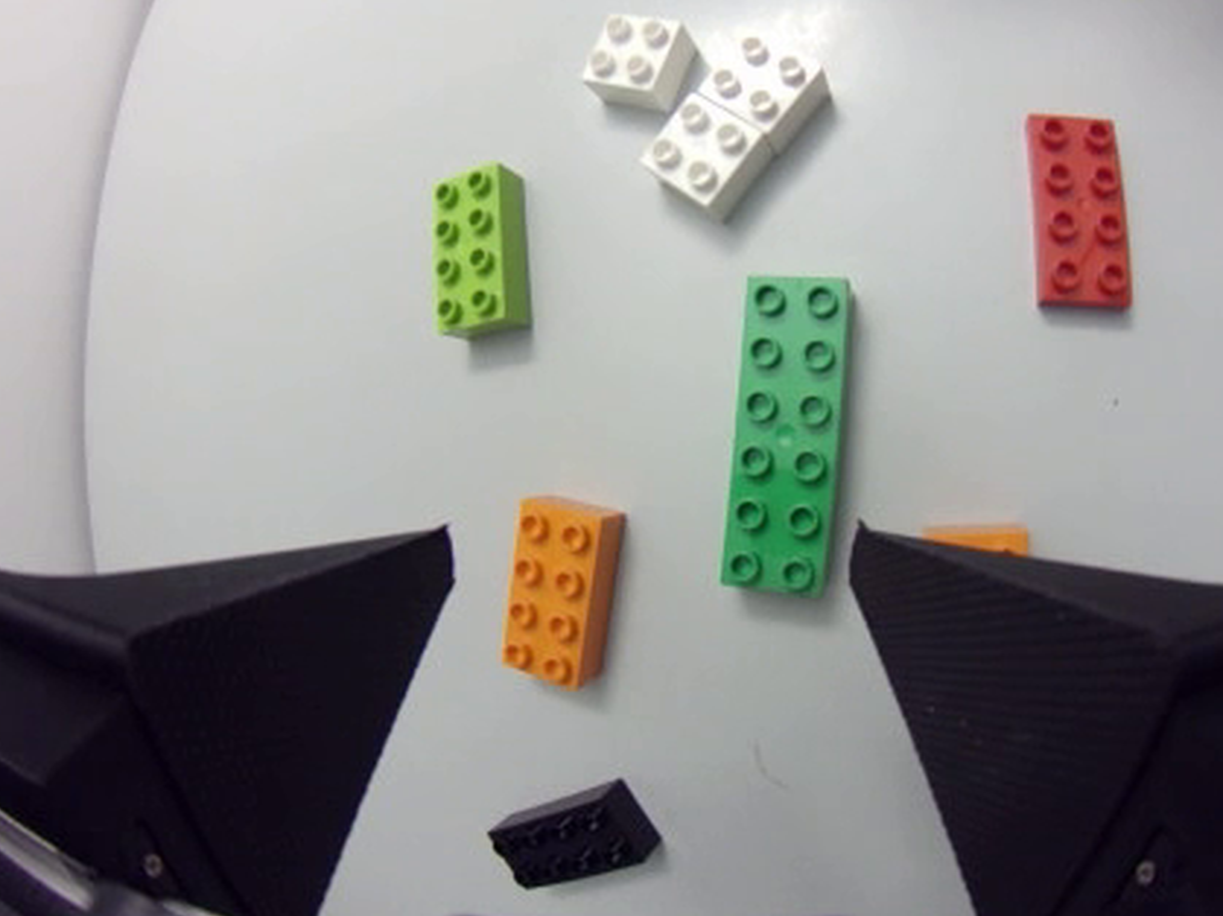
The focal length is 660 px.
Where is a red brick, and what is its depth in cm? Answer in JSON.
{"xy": [1078, 208], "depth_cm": 16.9}
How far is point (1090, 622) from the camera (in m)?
0.047
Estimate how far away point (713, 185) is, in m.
0.206
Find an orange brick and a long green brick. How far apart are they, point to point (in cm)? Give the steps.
Orange brick: pixel (556, 590), depth ≈ 21.1 cm
Long green brick: pixel (792, 430), depth ≈ 19.0 cm
Gap across the image ≈ 9.1 cm
Depth gap = 21.1 − 19.0 = 2.1 cm
Distance = √(gap across the image² + depth gap²) = √(9.1² + 2.1²) = 9.3 cm
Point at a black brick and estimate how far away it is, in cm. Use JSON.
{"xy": [570, 832], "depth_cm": 20.2}
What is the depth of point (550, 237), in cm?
25.0
